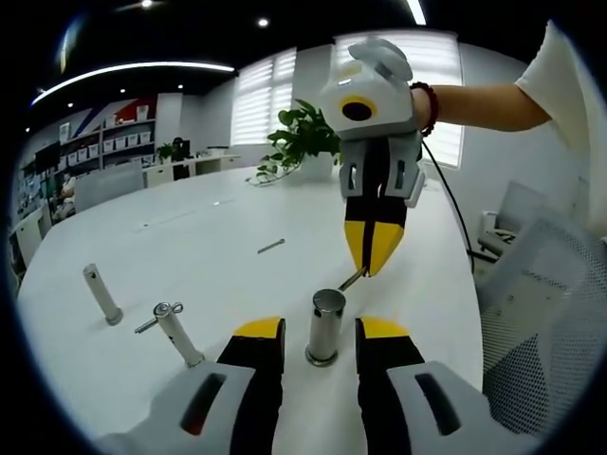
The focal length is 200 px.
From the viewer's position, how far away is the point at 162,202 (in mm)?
483

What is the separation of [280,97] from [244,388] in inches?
141.22

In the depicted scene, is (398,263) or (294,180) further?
(294,180)

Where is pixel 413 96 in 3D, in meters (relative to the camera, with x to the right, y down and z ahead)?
(0.098, -0.136, 0.151)

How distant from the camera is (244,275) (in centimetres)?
22.5

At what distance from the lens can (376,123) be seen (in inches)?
5.44

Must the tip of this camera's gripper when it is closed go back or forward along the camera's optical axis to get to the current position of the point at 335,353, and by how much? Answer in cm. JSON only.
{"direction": "forward", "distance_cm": 2.1}

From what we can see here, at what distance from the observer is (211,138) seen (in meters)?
4.01

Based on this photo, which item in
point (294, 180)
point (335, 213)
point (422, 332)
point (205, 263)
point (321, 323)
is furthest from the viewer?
point (294, 180)

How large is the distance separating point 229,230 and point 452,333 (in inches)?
14.21

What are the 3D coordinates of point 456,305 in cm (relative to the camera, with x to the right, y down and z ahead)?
(16.6, 8.9, 18.5)

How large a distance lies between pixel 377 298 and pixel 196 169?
4.03 m

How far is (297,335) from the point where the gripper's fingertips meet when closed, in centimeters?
5.4

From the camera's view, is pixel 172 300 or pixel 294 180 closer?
pixel 172 300

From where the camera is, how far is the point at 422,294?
8.17 inches

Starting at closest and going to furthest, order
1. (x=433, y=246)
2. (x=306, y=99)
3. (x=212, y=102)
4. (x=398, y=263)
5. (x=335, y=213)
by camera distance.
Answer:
(x=398, y=263), (x=433, y=246), (x=335, y=213), (x=306, y=99), (x=212, y=102)

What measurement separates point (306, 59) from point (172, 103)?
11.866 feet

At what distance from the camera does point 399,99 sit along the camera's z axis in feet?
0.38

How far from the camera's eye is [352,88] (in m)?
0.11

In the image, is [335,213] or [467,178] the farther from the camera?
[467,178]

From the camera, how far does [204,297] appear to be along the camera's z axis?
18.2cm

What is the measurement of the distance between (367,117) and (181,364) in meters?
0.24

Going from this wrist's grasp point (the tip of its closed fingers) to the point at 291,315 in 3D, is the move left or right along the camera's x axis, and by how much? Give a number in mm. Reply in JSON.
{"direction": "left", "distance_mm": 27}

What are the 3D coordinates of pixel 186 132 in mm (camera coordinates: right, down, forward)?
(-3340, -2534, 3860)

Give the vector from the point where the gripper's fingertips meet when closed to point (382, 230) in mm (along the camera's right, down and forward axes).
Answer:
(48, -59, 37)

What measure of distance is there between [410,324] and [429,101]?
0.23 m

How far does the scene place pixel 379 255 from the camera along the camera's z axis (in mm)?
154
